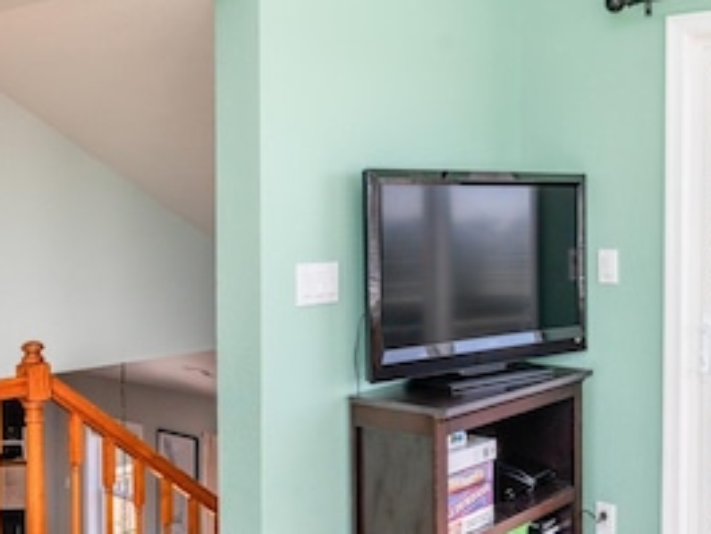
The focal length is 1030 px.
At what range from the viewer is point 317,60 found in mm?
2817

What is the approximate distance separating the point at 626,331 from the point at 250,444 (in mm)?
1328

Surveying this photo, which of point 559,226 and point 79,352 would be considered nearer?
point 559,226

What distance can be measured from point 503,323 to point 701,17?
1.09m

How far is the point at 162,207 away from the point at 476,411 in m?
2.70

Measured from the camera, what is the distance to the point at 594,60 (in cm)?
338

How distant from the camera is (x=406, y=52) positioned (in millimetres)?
3108

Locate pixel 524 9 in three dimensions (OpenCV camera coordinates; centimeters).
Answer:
(58, -86, 357)

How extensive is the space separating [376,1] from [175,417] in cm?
524

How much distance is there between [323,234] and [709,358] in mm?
1315

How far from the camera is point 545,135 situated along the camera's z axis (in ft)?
11.5

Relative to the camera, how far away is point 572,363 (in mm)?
3441

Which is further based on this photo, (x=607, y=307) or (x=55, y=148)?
(x=55, y=148)

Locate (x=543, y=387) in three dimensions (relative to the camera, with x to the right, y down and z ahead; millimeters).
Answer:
(565, 363, 3044)

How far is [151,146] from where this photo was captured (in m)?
4.36

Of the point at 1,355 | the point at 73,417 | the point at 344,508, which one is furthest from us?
the point at 1,355

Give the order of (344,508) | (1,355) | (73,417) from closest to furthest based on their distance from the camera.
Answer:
(344,508)
(73,417)
(1,355)

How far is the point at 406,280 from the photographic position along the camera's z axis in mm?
2868

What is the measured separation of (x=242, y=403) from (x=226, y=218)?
48 cm

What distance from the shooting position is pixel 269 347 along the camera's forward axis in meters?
2.69

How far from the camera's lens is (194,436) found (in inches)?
299

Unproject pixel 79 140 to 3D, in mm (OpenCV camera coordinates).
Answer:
(-1175, -528, 4642)

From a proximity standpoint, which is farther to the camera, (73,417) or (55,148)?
(55,148)
